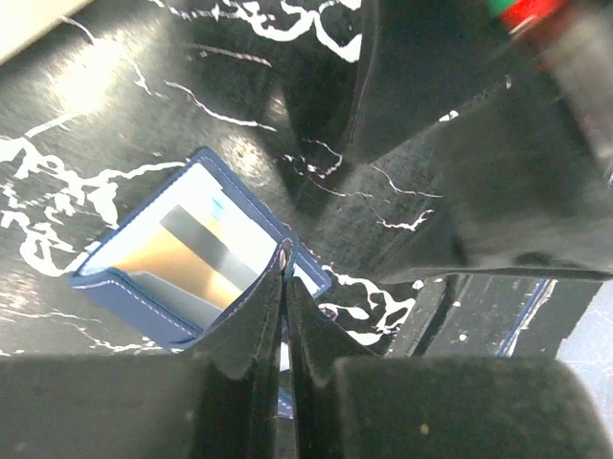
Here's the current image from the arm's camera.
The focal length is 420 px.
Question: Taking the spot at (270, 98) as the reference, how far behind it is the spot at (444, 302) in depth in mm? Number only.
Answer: 85

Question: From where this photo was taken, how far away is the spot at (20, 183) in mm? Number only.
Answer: 172

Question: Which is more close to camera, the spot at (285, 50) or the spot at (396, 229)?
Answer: spot at (285, 50)

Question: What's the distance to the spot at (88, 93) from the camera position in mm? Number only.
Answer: 170

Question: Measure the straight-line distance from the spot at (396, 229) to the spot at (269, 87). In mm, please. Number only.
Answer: 109

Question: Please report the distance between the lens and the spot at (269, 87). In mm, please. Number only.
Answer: 194

